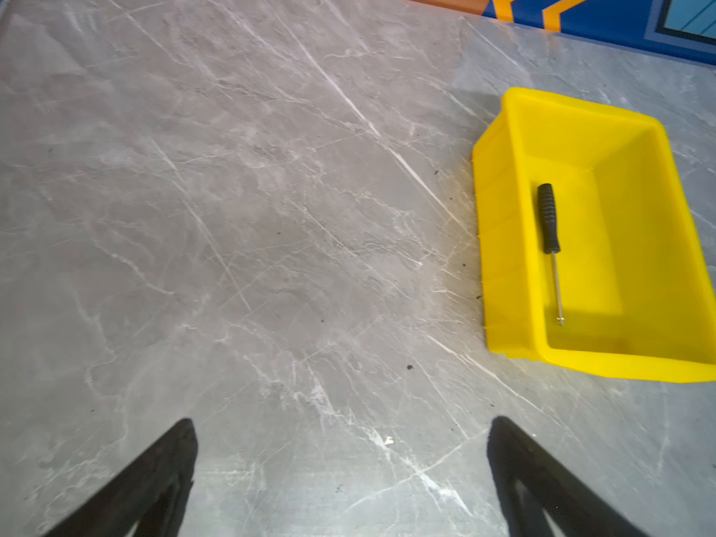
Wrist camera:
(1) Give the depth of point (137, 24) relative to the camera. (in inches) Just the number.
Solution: 12.8
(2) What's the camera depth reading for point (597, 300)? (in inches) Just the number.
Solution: 13.0
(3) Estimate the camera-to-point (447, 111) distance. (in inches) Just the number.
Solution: 14.6
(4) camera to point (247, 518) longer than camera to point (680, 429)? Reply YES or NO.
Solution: NO
